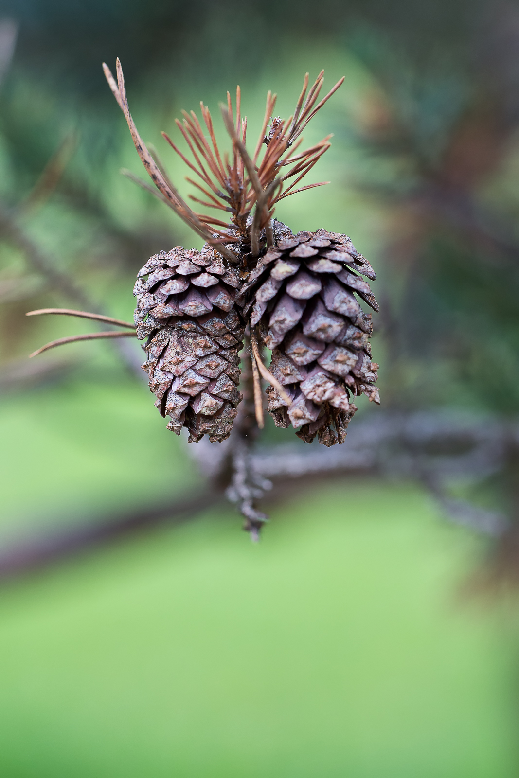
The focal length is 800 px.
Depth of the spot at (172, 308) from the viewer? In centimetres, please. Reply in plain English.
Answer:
In this image, the depth of the spot at (172, 308) is roughly 16.5 centimetres.
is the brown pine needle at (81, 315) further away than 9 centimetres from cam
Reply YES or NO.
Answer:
YES.
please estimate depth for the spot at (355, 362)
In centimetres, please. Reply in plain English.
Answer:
From where the picture was taken, the spot at (355, 362) is about 16.0 centimetres away.
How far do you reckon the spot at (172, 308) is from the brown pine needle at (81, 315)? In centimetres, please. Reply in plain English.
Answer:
A string stretched from the spot at (172, 308) to the brown pine needle at (81, 315) would measure 2.9 centimetres.
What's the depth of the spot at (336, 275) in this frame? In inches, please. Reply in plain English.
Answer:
Seen from the camera, the spot at (336, 275) lies at a depth of 6.3 inches.
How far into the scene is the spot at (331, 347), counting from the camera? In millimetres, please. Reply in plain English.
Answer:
The spot at (331, 347) is at a depth of 160 millimetres.
